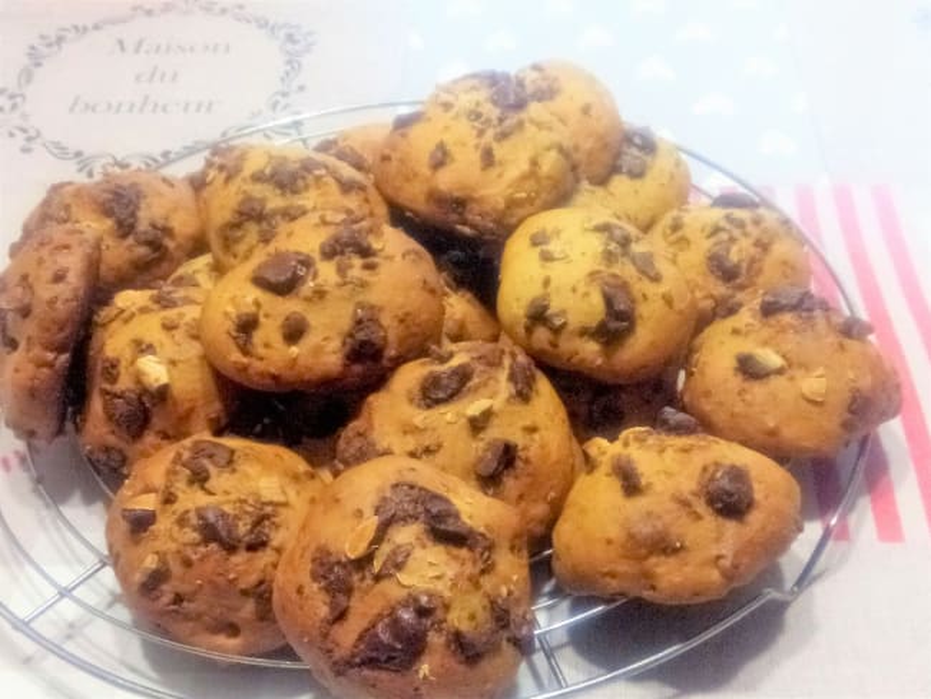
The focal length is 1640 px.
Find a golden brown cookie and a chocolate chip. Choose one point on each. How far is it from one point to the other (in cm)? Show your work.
Golden brown cookie: pixel (673, 519), depth ≈ 45.9 cm
Chocolate chip: pixel (394, 639), depth ≈ 43.2 cm
Gap across the image ≈ 8.2 cm
Depth gap = 45.9 - 43.2 = 2.7 cm
Distance = √(gap across the image² + depth gap²) = √(8.2² + 2.7²) = 8.6 cm
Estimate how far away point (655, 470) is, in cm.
46.8
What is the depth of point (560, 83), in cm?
56.5
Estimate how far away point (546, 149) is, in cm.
52.2
